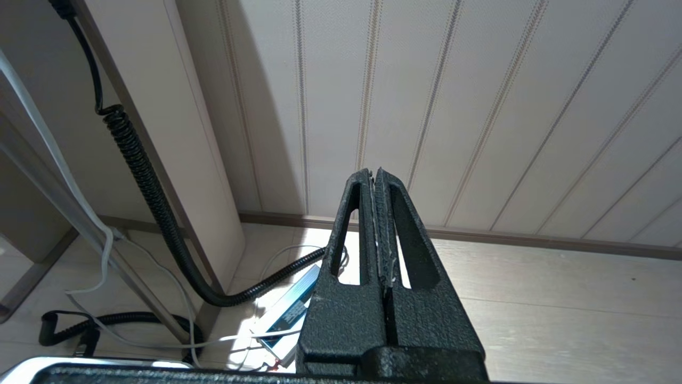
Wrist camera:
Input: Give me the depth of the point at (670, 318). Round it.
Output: 32 in
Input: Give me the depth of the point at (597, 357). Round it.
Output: 29 in
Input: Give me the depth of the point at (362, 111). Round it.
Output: 27 in
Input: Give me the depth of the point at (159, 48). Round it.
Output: 19 in
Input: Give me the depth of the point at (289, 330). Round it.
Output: 28 in
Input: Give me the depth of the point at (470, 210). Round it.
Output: 34 in
